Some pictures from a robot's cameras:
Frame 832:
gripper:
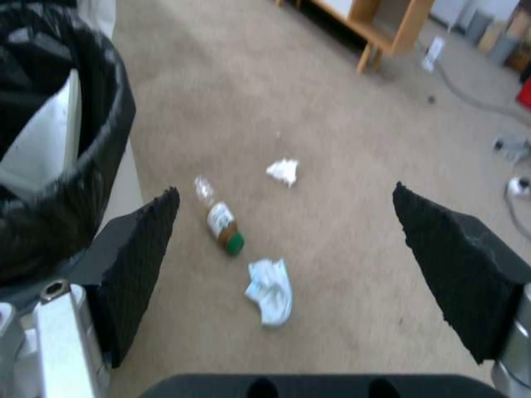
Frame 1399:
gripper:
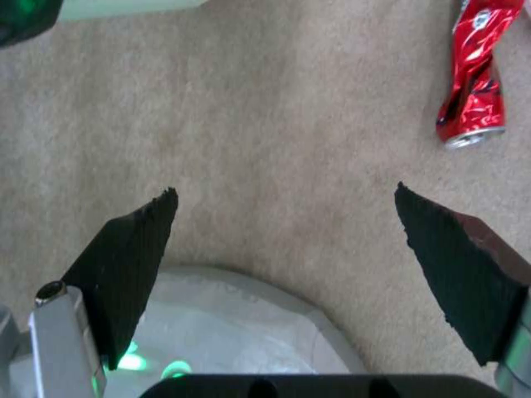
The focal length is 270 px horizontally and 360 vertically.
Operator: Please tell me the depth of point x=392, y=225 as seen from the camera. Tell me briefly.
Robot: 34.3 centimetres or so.
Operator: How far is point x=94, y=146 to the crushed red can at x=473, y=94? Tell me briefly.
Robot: Best guess: 52.0 centimetres.
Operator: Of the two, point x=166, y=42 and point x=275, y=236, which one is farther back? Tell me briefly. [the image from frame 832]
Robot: That's point x=166, y=42.
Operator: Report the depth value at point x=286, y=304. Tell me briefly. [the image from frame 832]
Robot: Around 54.7 centimetres.
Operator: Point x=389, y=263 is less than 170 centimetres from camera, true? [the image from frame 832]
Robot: Yes
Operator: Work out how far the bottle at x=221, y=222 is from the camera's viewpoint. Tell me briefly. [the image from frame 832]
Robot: Close to 58.6 centimetres.
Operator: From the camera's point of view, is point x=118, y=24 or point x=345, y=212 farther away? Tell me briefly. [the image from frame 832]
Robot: I'd go with point x=118, y=24.
